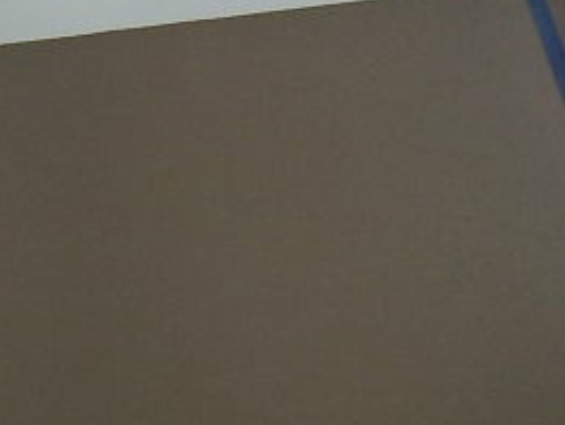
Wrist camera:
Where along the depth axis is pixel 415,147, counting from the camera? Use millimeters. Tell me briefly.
Approximately 542 mm.
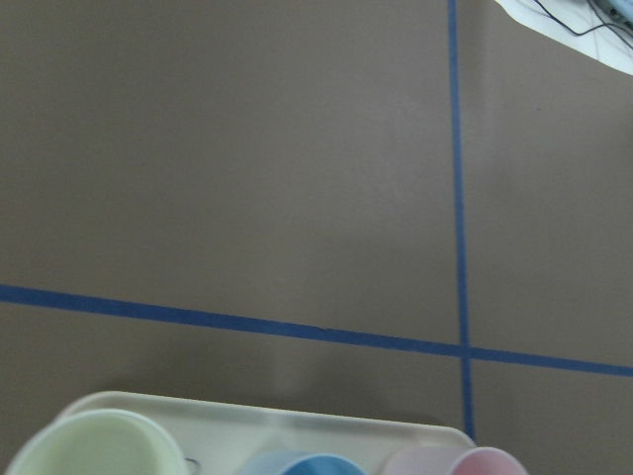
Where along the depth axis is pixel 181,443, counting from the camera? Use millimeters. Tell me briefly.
Approximately 289 mm.
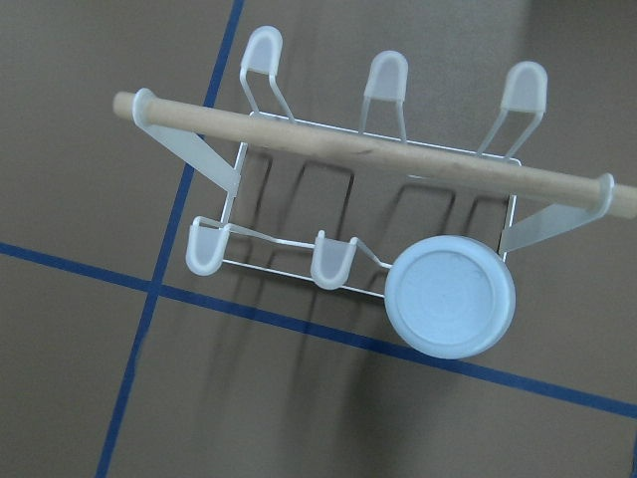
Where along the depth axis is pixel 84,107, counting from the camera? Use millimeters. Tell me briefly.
Approximately 429 mm.
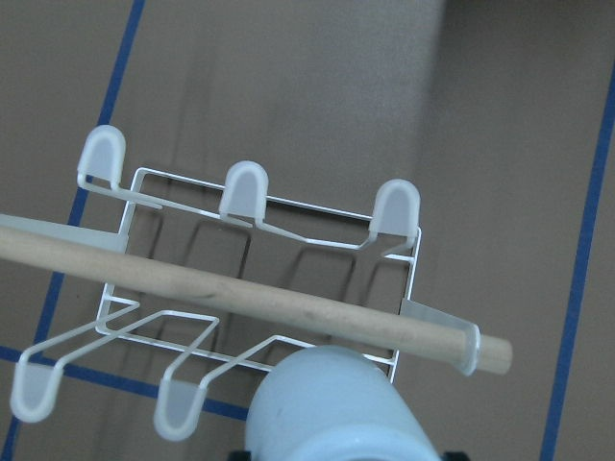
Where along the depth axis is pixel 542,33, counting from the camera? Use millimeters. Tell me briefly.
Approximately 363 mm.
